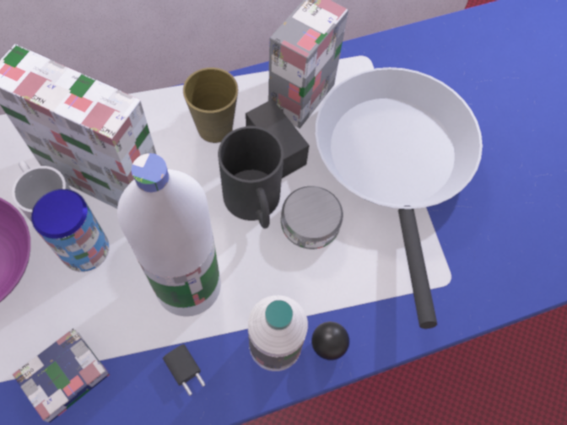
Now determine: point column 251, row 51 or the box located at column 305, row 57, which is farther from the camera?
point column 251, row 51
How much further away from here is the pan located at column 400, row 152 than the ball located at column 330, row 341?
about 17.0 cm
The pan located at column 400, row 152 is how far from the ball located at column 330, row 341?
about 32.2 cm
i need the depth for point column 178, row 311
about 74.2 cm
